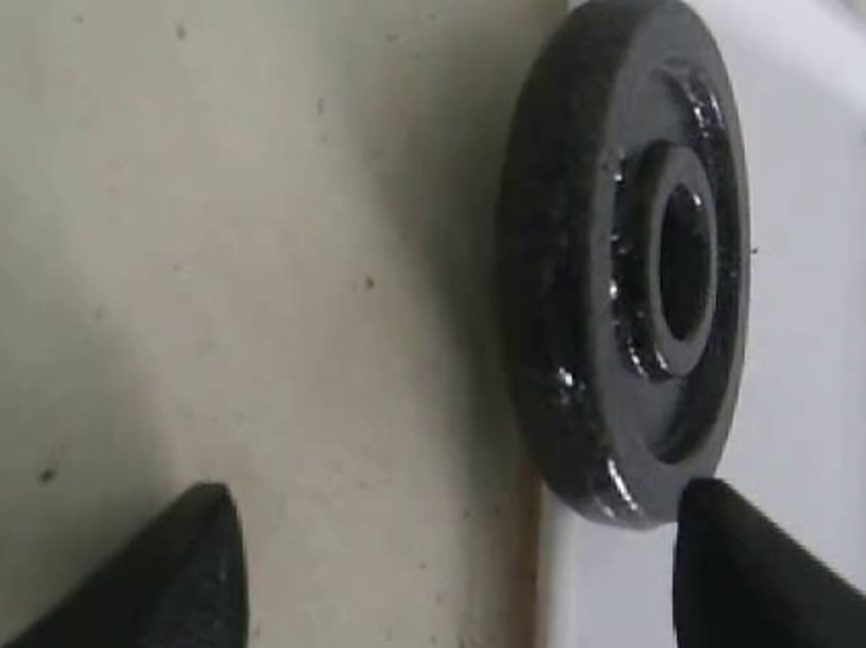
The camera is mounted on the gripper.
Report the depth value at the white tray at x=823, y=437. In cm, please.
Somewhere near 28.9 centimeters.
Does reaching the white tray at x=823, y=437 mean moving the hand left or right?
Looks like right.
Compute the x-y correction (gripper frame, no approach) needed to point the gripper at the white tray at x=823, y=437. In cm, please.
You'd move 10.6 centimeters right and 7.0 centimeters down.
